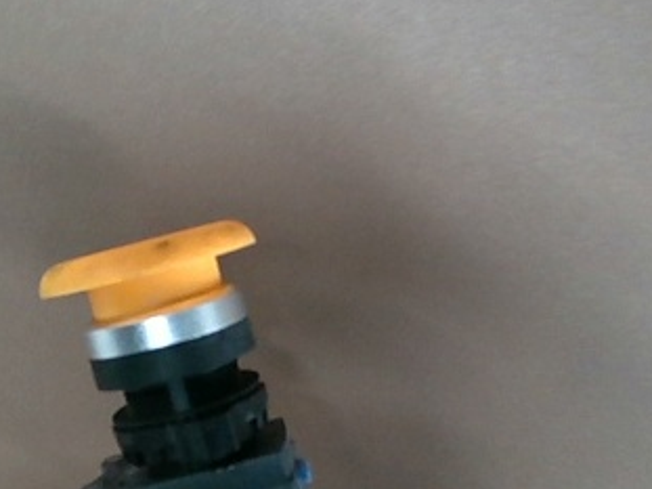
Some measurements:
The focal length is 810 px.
depth at point x=500, y=408 (mm): 196
depth at the button at x=189, y=416 (mm): 132
depth at point x=629, y=126 (mm): 183
depth at point x=378, y=7 (mm): 177
depth at point x=208, y=84 (mm): 180
